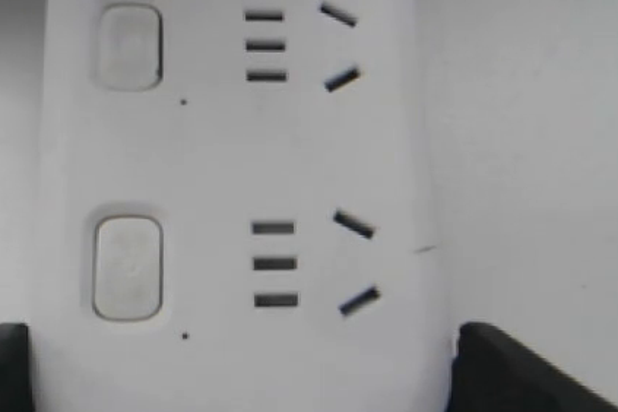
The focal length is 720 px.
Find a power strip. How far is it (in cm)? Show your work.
Position in the image: (240, 311)
Endpoints: (41, 182), (428, 182)
Span in the image = 428 - 41 = 387 px
Real span ~ 7.0 cm
Depth = focal length * real span / span in the image = 720 * 7.0 / 387 = 13.0 cm
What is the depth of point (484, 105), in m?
0.17
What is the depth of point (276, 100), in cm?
13.5
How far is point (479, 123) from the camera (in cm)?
17.0
